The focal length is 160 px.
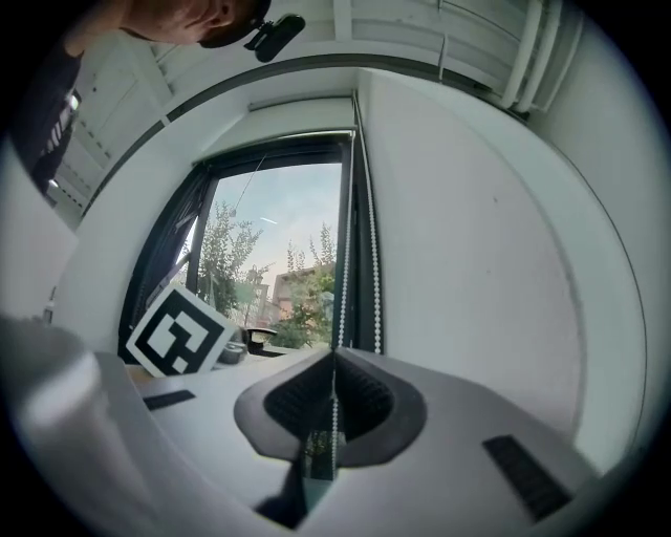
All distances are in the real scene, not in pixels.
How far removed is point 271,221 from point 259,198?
13.9 cm

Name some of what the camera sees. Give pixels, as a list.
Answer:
- bead chain (346, 263)
- window glass (284, 263)

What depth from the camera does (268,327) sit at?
497 millimetres

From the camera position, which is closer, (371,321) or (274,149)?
(371,321)

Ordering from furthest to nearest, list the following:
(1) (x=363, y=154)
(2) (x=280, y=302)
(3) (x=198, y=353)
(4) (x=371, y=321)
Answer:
1. (2) (x=280, y=302)
2. (1) (x=363, y=154)
3. (4) (x=371, y=321)
4. (3) (x=198, y=353)

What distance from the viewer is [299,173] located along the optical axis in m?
0.61

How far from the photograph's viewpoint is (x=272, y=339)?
19.05 inches

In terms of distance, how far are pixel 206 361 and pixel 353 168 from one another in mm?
515

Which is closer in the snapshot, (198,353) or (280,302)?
(198,353)

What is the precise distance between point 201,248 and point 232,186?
324mm

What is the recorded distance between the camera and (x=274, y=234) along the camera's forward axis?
0.56 metres

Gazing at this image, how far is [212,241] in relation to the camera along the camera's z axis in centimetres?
56.6

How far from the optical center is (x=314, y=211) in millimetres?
562

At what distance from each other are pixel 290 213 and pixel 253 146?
33.0 centimetres

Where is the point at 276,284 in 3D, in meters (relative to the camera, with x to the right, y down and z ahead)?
(-0.210, 0.048, 0.522)

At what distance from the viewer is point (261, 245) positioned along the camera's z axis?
551mm

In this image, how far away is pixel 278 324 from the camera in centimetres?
49.6

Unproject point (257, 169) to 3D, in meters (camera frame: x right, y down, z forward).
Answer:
(-0.365, -0.465, 0.605)
